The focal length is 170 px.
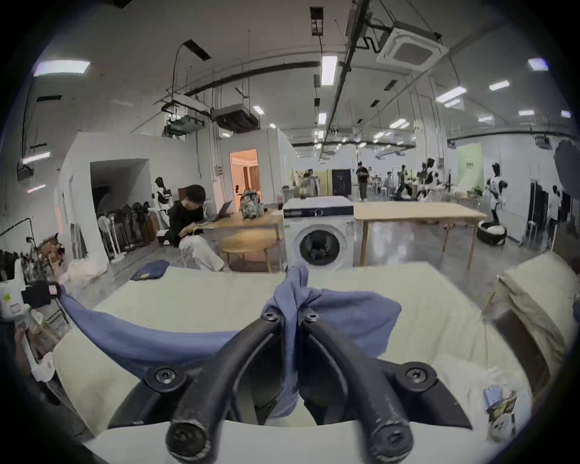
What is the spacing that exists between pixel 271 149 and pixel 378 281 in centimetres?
605.6

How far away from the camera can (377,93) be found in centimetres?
550.4

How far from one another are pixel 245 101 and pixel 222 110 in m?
2.97

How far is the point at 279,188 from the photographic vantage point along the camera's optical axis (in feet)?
20.17

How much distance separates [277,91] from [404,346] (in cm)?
832.9

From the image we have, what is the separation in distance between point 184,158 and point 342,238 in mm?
6006

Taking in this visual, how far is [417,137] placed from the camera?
14.750ft

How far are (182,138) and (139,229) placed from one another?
3695 mm

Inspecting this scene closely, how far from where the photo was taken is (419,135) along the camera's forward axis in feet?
14.45

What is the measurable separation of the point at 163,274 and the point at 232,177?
5.84 meters

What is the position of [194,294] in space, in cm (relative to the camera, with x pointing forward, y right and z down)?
(76.6, -49.4, 32.0)

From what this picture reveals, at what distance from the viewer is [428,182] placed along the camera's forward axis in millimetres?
2984

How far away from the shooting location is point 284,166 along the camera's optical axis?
640.3cm

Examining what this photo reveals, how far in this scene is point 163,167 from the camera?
410.6cm

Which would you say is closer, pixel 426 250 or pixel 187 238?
pixel 187 238

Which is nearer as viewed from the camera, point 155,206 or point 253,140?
point 155,206

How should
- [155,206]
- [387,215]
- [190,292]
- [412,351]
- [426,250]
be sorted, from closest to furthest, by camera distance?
[412,351] → [190,292] → [387,215] → [426,250] → [155,206]

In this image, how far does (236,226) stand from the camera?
1.50 meters

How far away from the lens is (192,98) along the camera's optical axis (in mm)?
2859

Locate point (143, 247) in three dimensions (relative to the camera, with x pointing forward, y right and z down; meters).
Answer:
(3.296, -3.681, 0.386)

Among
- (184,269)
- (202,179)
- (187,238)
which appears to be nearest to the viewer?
(184,269)

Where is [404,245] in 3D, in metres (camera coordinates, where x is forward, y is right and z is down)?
(2.432, 1.881, 0.223)

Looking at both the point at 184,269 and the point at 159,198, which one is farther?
the point at 159,198
